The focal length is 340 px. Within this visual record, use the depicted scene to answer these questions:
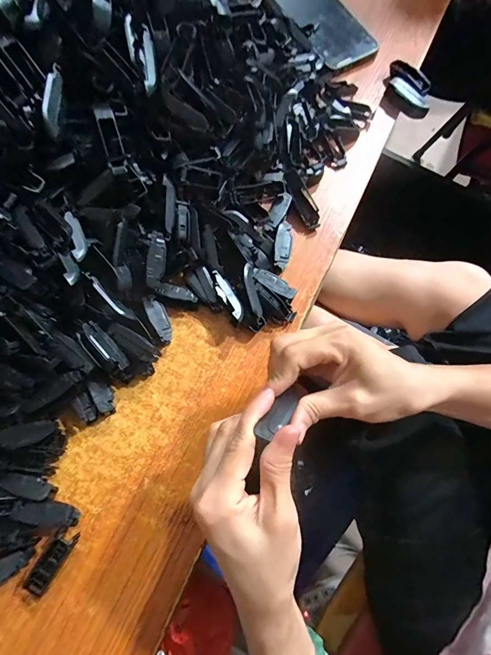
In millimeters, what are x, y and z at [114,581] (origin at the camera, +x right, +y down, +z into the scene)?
(-102, 199, 260)

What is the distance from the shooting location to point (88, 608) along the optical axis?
0.253m

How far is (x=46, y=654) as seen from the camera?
0.242m

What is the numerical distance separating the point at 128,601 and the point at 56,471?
0.117 metres

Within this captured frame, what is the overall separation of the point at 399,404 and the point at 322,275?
0.526 feet

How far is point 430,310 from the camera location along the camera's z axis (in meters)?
0.388

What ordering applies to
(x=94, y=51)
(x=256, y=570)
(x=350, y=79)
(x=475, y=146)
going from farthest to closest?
(x=475, y=146) → (x=350, y=79) → (x=94, y=51) → (x=256, y=570)

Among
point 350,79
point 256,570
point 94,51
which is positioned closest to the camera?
point 256,570

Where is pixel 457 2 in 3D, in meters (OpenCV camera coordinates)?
(0.296, -0.452, 0.500)

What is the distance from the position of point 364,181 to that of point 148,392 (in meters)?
0.318

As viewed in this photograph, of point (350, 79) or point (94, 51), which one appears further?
point (350, 79)

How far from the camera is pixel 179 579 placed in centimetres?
26.3

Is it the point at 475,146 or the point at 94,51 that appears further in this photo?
the point at 475,146

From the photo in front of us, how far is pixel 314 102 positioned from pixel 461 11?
31.7 cm

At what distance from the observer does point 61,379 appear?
274mm

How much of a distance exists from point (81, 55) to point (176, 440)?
0.321 metres

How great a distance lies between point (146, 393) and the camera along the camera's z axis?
1.012 ft

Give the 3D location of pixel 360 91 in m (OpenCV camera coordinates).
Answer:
(0.137, -0.281, 0.424)

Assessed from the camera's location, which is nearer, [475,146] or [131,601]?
[131,601]

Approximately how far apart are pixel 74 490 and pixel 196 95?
1.174 ft

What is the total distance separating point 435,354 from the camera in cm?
37.3

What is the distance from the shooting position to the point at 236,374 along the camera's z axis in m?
0.316

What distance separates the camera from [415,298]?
39.6 cm
